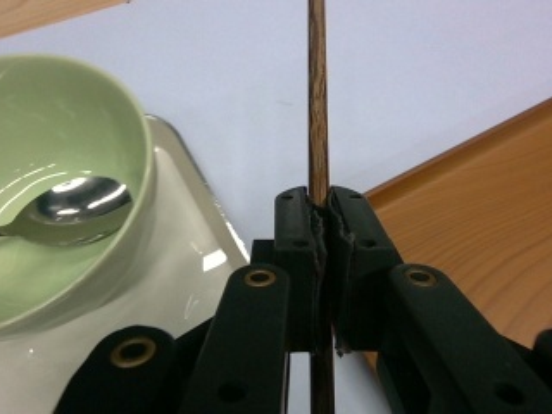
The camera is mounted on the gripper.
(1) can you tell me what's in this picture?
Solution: a black gripper holds a thin brown stick upright, next to a light green bowl with a spoon in it on a white tray, with a pale sheet and wood surface around them.
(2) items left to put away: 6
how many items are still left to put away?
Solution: there are 6 items left to put away.
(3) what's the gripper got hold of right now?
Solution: it's holding a thin brown stick that looks like wood.
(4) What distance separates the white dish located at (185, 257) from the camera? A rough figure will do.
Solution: About 19 cm
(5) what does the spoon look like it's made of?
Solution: shiny metal
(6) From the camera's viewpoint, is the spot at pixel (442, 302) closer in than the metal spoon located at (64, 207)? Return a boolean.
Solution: True
